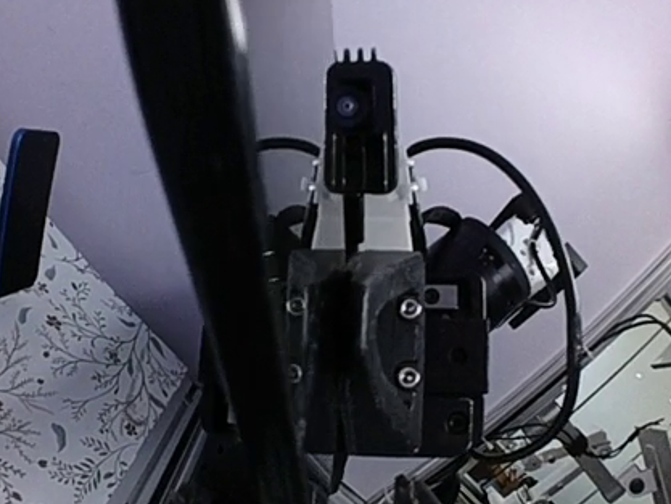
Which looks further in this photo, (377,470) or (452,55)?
(377,470)

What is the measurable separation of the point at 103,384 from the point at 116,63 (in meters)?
0.393

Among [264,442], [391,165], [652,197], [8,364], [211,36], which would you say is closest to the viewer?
[211,36]

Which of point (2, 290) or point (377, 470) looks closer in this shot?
point (2, 290)

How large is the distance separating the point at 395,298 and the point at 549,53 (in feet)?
1.898

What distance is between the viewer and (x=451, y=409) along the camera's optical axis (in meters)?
0.176

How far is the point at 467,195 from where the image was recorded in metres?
0.652

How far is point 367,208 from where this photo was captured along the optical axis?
0.201m

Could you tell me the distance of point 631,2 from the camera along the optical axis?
603 millimetres

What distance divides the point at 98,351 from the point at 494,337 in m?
0.480

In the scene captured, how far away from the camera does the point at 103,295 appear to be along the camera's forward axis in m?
0.600

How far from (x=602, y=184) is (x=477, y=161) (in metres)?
0.176

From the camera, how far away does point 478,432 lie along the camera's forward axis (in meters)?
0.180

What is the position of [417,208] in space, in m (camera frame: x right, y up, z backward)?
(0.033, 0.018, -0.221)

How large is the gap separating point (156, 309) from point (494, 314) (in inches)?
20.27

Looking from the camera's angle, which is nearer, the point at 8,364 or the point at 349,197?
the point at 349,197

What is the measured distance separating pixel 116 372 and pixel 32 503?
0.209 meters

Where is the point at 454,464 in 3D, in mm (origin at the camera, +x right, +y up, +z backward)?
(167, -295, -715)

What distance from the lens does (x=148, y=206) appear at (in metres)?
0.655

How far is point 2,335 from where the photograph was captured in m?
0.407

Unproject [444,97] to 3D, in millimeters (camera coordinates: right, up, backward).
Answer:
(132, 184, -631)

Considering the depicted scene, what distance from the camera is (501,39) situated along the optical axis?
617 millimetres

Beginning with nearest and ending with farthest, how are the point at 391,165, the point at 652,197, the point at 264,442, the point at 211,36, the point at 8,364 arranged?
the point at 211,36
the point at 264,442
the point at 391,165
the point at 8,364
the point at 652,197
